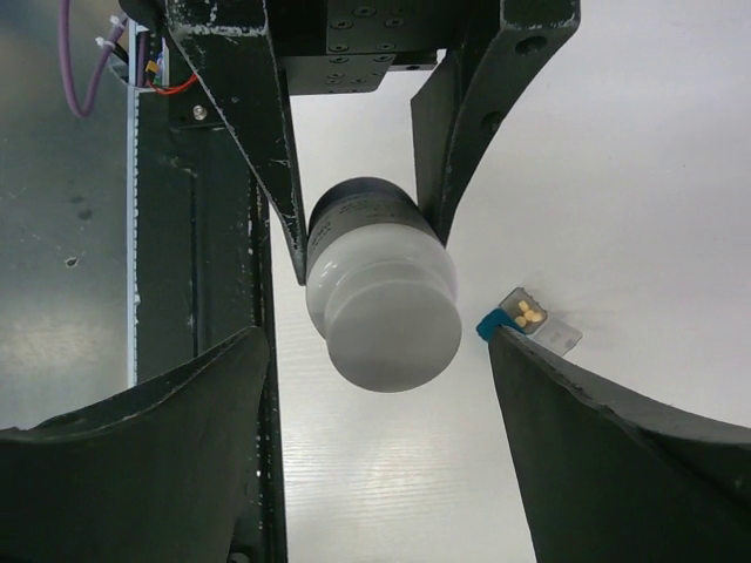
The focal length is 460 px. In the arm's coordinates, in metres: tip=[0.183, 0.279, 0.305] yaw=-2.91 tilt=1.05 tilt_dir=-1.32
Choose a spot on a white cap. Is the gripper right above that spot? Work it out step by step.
White cap: pixel (394, 340)
Going straight down, the gripper lands at: (377, 336)
Gap right in the image ≈ 0.006 m
Gap up in the image ≈ -0.002 m
Image right, in the arm's axes = (cos(yaw), sin(yaw)) = (cos(-2.91), sin(-2.91)) = (-0.973, -0.230)
Image up, in the arm's axes = (-sin(yaw), cos(yaw)) = (0.230, -0.973)
Move = gap right × image right + gap up × image up = 0.006 × (-0.973, -0.230) + (-0.002) × (0.230, -0.973) = (-0.006, 0.001) m
Target = tip + move = (0.183, 0.279) + (-0.006, 0.001) = (0.177, 0.280) m
Distance to move = √((-0.006)² + 0.001²) = 0.006 m
Lined up (within 0.02 m)? 0.006 < 0.02, so yes
